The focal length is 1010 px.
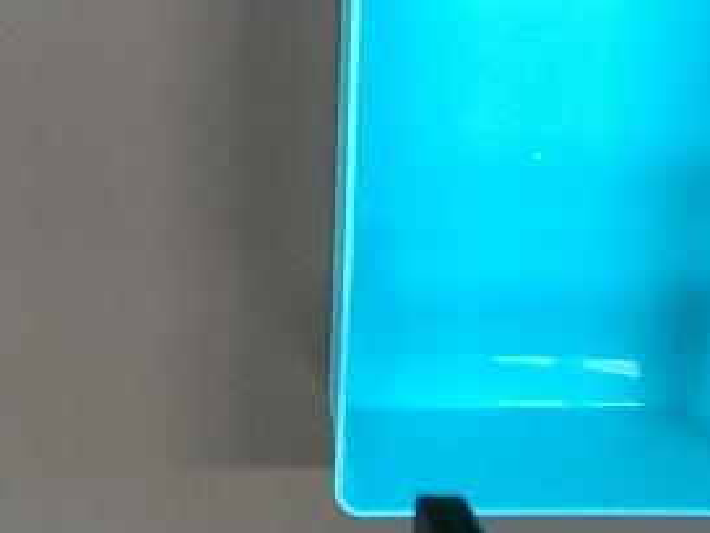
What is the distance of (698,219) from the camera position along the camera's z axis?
60.9cm

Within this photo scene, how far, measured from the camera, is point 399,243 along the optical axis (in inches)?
23.15

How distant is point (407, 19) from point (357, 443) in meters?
0.236

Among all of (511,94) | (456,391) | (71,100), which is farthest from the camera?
(456,391)

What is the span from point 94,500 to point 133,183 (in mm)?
199

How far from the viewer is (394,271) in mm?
593

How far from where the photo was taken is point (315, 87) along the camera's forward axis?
1.815 feet

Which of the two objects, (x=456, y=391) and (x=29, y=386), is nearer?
(x=29, y=386)

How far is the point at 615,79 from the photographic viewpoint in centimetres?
57.6

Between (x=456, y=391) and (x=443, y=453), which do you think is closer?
(x=443, y=453)

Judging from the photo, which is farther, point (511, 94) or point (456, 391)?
point (456, 391)

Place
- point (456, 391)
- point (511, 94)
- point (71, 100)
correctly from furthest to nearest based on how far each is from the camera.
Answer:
point (456, 391) > point (511, 94) > point (71, 100)

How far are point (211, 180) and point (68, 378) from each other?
0.146 m

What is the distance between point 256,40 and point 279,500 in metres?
0.278

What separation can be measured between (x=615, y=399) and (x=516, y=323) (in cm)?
7.8

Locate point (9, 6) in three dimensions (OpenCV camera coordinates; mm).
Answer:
(-186, -140, 514)

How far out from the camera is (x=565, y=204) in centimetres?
59.5

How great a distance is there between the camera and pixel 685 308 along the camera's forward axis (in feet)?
2.049

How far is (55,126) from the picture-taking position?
538 mm

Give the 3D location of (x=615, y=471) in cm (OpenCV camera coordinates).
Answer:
(13.3, 10.6, 57.2)

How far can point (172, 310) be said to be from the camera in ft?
1.906

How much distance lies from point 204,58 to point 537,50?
18.3cm

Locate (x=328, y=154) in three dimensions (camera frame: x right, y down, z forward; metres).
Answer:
(-0.015, -0.063, 0.566)
